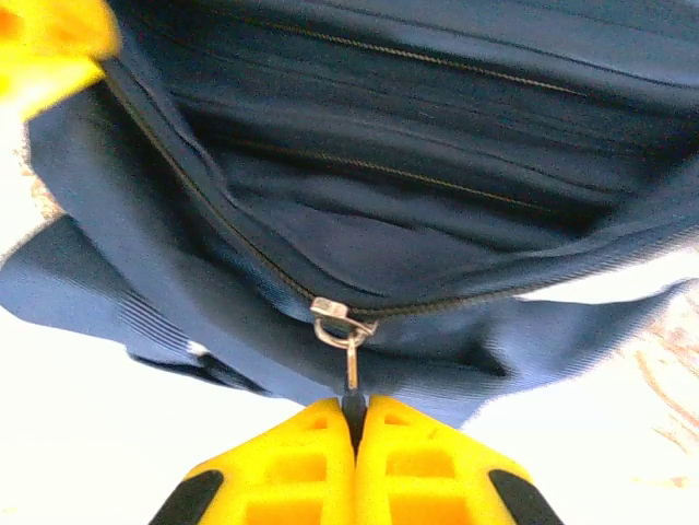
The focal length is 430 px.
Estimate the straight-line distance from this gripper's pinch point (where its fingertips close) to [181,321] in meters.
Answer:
0.059

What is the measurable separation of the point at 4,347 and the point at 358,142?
0.194 metres

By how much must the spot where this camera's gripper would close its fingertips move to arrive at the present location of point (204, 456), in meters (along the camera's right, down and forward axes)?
(-0.064, 0.048, 0.089)

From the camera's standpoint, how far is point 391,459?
6.9 cm

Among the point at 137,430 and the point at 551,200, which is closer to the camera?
the point at 551,200

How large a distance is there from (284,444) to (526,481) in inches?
1.52

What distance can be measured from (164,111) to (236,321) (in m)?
0.057

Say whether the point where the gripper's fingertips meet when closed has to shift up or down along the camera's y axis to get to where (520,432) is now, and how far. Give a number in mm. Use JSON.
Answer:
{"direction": "down", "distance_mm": 35}

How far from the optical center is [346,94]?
0.439ft

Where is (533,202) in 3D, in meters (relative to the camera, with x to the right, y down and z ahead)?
(0.055, -0.018, 0.127)

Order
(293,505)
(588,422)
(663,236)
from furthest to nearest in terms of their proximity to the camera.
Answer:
(588,422) → (663,236) → (293,505)

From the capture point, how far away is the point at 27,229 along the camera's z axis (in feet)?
0.686

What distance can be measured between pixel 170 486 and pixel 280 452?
143 millimetres

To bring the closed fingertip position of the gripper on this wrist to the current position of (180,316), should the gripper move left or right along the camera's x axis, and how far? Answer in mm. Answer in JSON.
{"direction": "left", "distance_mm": 49}

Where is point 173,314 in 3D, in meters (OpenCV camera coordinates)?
(-0.050, 0.015, 0.120)

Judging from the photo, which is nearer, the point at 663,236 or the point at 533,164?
the point at 663,236

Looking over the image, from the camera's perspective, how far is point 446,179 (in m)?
0.130

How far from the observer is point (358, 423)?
8.0 centimetres

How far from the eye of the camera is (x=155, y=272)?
118 millimetres

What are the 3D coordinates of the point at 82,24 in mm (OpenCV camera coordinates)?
(-62, -55, 98)

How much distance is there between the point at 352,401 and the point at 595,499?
0.471 feet

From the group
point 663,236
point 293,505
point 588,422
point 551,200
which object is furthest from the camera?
point 588,422

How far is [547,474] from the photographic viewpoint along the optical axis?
171 millimetres

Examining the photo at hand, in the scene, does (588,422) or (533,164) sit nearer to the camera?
(533,164)

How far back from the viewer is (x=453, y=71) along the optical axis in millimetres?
130

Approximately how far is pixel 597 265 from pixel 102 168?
130 mm

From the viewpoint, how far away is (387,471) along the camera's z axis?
6.8cm
